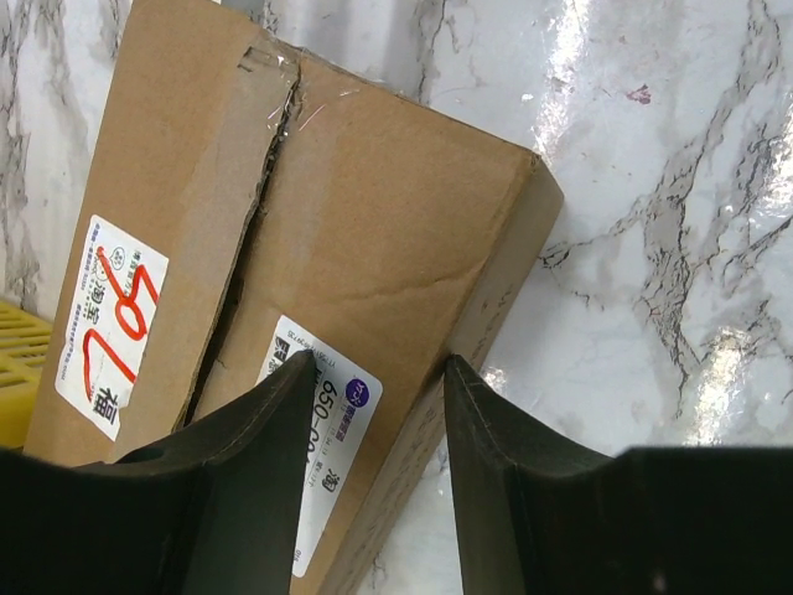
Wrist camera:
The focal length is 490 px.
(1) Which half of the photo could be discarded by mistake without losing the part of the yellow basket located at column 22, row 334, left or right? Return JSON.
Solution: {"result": "right"}
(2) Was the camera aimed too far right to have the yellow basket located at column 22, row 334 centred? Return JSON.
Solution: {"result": "yes"}
